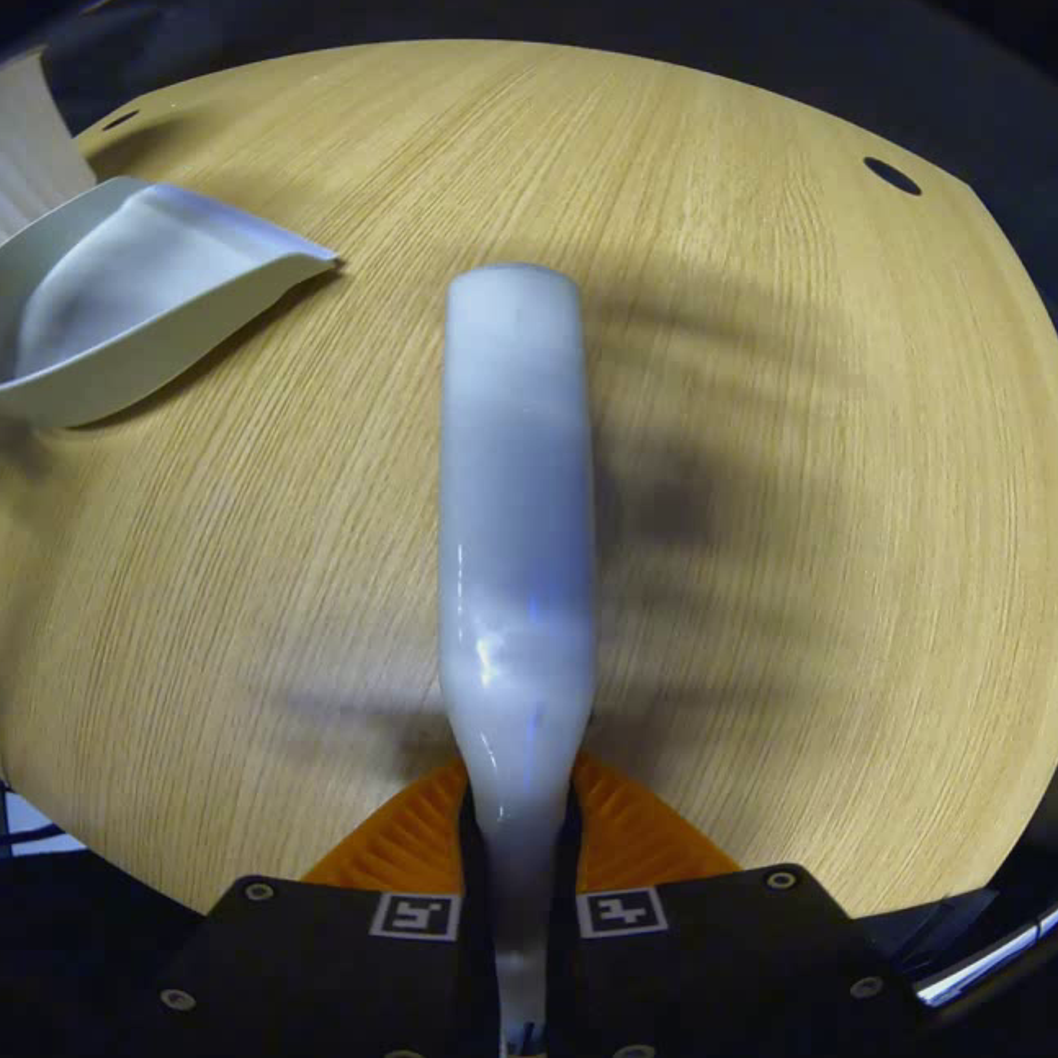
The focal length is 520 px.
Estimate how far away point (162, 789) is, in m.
0.139
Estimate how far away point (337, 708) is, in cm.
14.7
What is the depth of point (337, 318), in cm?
17.8
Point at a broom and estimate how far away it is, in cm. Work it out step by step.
Location: (514, 501)
Opposite edges: (440, 676), (594, 676)
Size in pixels = 594 - 440 = 154 px
True size ≈ 3.5 cm
Distance from the camera = focal length · true size / size in pixels = 520 · 3.5 / 154 = 11.8 cm
